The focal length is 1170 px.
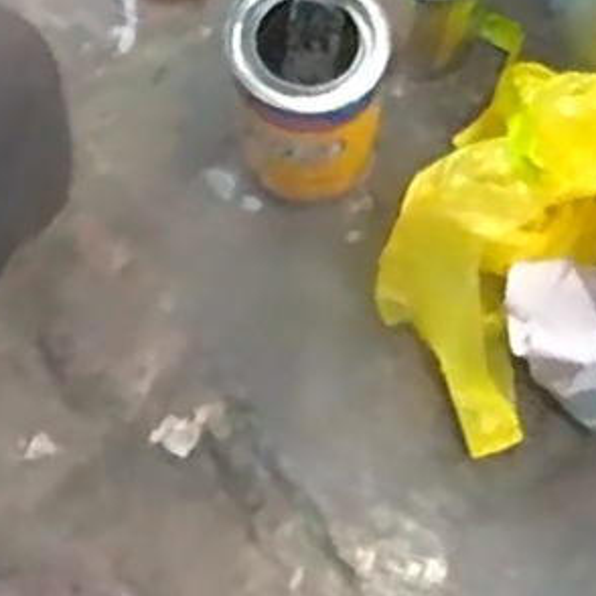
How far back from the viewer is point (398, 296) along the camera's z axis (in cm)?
59.0

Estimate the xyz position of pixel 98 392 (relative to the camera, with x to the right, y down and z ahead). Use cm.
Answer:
(-10.6, 5.0, 63.0)

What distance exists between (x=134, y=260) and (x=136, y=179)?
47mm

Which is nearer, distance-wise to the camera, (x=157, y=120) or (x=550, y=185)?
(x=550, y=185)

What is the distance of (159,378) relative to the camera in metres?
0.627

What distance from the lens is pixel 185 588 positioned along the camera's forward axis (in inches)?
25.08

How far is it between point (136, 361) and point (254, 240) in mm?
91

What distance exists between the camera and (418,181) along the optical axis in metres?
0.587

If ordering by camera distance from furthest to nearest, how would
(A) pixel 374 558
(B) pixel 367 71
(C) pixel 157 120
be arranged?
(C) pixel 157 120 > (A) pixel 374 558 > (B) pixel 367 71

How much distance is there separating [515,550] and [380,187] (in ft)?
0.680

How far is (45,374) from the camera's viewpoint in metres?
0.659

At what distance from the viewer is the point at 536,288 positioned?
57.7cm

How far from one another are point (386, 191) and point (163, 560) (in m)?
0.235

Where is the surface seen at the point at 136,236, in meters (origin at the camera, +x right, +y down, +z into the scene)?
(-0.087, -0.034, 0.639)

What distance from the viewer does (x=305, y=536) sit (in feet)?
1.986

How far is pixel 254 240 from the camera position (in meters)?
0.639

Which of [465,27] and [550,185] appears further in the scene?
[465,27]

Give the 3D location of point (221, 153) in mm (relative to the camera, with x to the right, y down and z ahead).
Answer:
(-42, -81, 649)

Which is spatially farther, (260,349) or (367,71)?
(260,349)

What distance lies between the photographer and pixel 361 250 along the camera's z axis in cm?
63.7

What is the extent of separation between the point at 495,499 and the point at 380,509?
6.0 centimetres

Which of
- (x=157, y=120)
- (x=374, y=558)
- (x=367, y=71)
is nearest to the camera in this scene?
(x=367, y=71)

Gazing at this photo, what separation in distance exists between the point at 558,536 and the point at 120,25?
37.0cm
